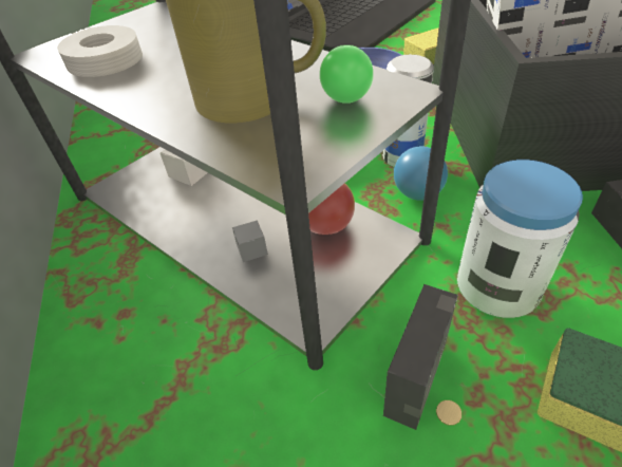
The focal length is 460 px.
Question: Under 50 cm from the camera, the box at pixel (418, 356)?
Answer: yep

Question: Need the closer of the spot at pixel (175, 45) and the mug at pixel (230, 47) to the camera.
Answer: the mug at pixel (230, 47)

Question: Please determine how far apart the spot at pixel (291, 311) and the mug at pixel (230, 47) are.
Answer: 24.2 cm

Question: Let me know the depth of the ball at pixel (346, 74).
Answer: 34.7 cm

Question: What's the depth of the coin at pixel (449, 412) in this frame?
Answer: 37.4 cm

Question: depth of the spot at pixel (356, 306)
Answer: 44.8 cm

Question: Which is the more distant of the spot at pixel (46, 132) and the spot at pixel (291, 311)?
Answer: the spot at pixel (46, 132)

